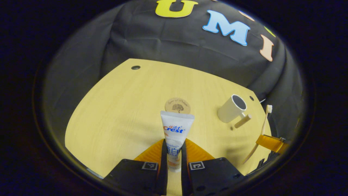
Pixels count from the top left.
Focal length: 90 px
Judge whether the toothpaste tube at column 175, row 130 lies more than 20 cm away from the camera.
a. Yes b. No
b. No
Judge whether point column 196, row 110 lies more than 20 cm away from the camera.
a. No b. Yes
b. Yes
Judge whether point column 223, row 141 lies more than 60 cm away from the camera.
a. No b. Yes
a. No
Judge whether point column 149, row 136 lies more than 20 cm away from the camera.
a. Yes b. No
a. Yes
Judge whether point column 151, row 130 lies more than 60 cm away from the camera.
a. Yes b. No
b. No
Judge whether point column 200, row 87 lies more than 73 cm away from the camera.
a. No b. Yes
a. No
